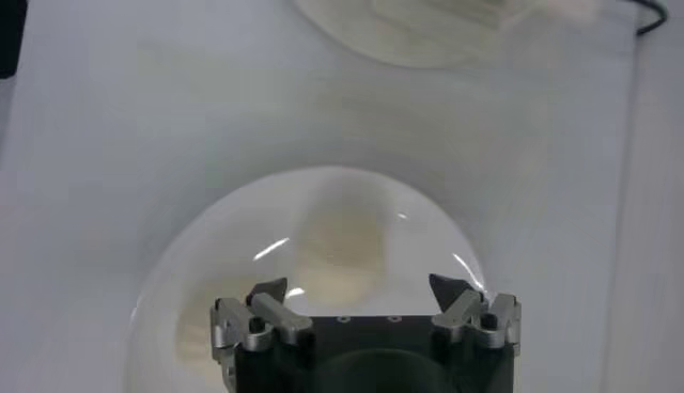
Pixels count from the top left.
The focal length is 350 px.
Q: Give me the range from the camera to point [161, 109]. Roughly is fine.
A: That's 0.28 m.
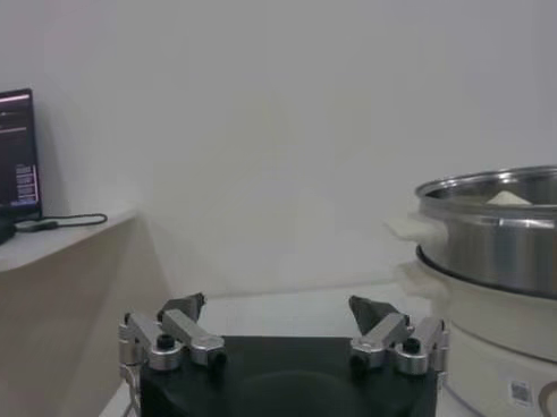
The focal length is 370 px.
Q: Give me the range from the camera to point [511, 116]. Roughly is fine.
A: That's 0.68 m.
